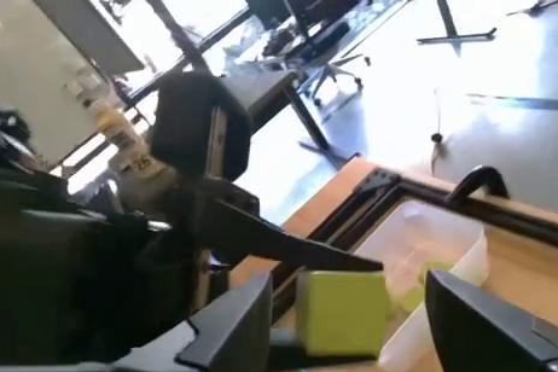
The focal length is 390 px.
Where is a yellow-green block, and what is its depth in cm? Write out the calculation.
Pixel: (344, 302)
Opposite edges: (297, 313), (387, 313)
Size in pixels = 387 - 297 = 90 px
Physical size ≈ 3.6 cm
Depth = focal length × physical size / size in pixels = 390 × 3.6 / 90 = 15.6 cm
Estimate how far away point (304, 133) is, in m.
3.181
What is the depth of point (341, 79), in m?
3.623
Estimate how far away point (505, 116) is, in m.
2.076
